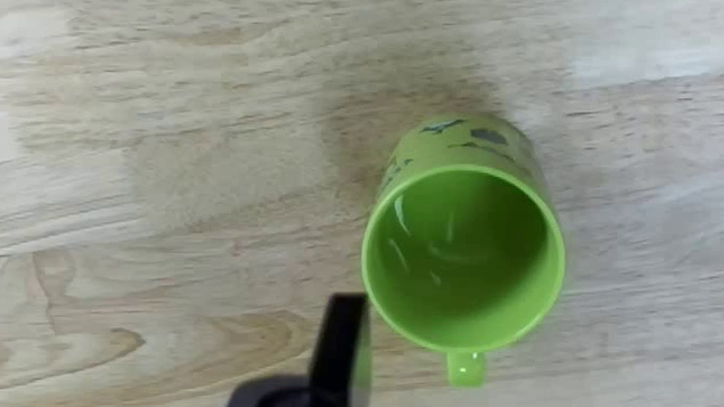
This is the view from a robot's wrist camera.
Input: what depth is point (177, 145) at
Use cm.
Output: 44.0cm
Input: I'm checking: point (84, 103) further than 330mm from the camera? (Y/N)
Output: Y
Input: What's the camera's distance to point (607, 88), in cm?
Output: 40.5cm
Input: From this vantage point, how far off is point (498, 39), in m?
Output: 0.403m
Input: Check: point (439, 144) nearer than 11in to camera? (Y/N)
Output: N
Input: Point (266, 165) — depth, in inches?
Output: 17.3in
